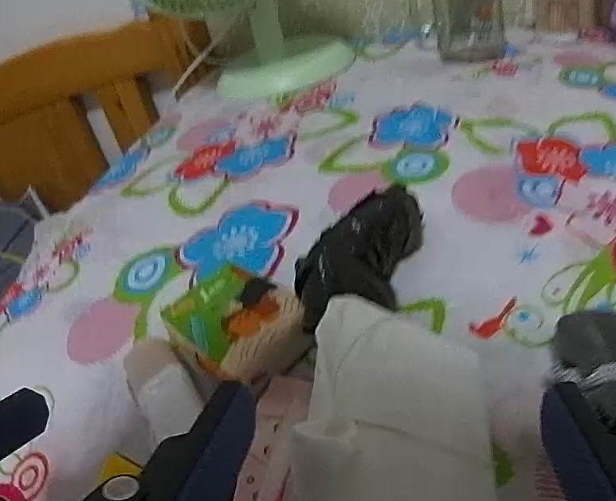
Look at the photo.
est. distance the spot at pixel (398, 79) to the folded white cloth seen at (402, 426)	16.6 in
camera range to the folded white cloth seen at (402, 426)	5.7 in
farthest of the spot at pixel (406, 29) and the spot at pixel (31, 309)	the spot at pixel (406, 29)
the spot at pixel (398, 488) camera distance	5.2 in
